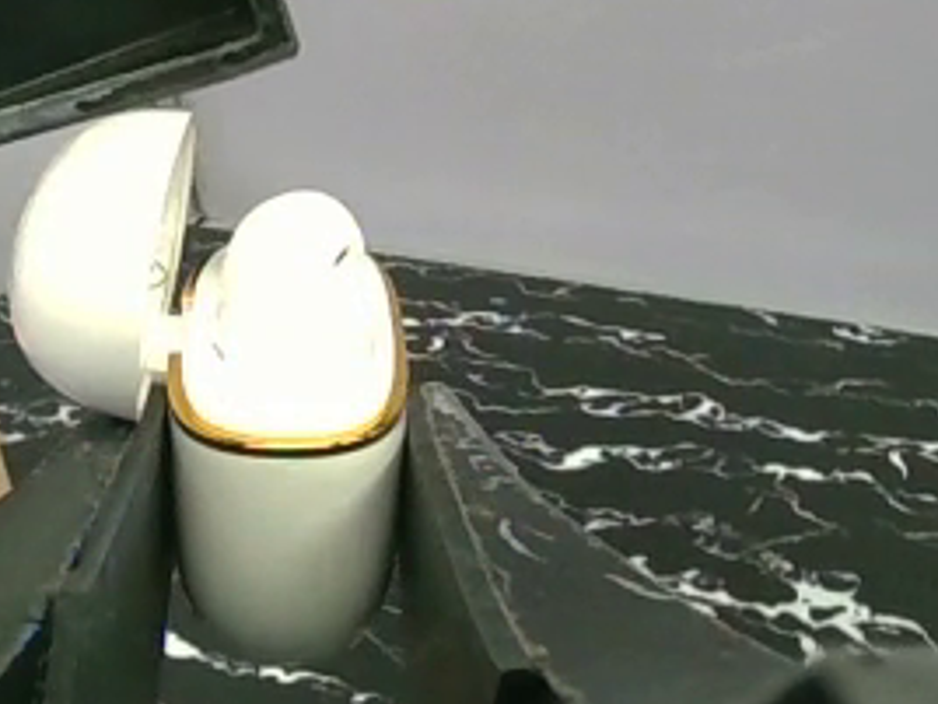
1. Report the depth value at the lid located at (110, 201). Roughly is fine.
Estimated at 0.13 metres.
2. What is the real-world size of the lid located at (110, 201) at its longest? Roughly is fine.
It's about 0.03 metres long.
